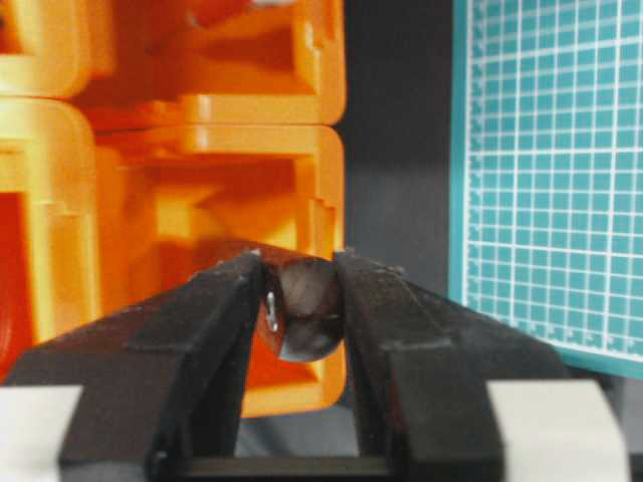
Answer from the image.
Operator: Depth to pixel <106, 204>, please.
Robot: It's roughly 19.1 centimeters from the lens.
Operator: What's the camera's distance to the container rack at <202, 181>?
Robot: That's 34.0 centimeters.
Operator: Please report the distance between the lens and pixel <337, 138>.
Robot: 23.7 centimeters.
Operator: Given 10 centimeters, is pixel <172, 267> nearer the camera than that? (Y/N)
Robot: N
